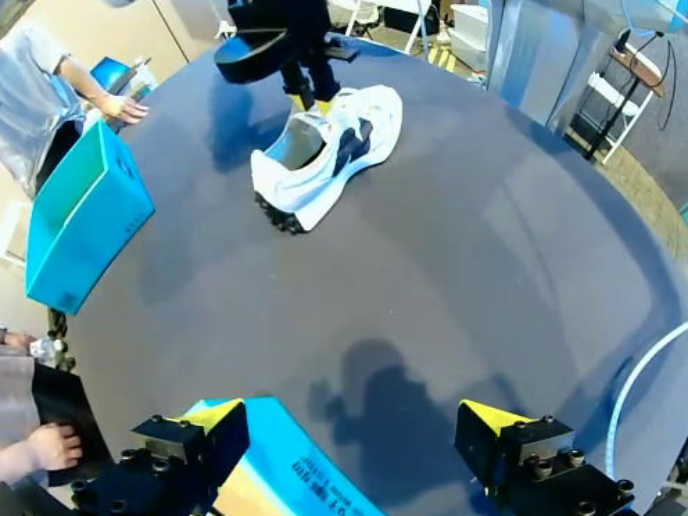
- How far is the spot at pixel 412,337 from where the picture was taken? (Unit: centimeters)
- about 31.6 centimeters
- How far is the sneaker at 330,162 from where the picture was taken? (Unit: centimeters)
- about 34.1 centimeters
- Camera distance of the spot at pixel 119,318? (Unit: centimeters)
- about 39.1 centimeters
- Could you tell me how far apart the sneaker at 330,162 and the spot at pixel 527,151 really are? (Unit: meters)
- about 0.337 meters
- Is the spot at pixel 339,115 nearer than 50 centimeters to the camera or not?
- yes
